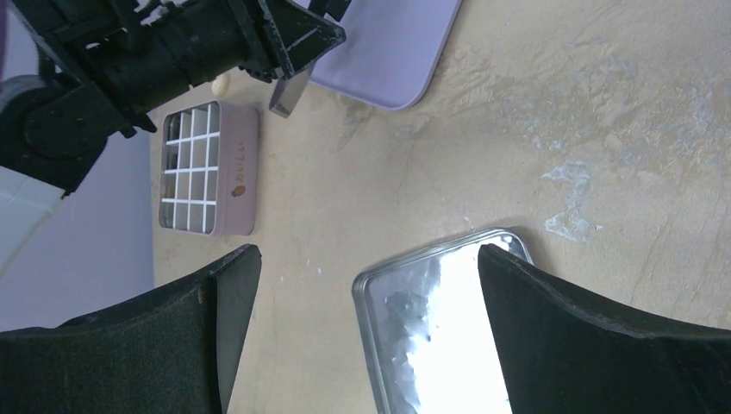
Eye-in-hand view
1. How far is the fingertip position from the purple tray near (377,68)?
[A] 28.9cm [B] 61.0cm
[A] 28.9cm
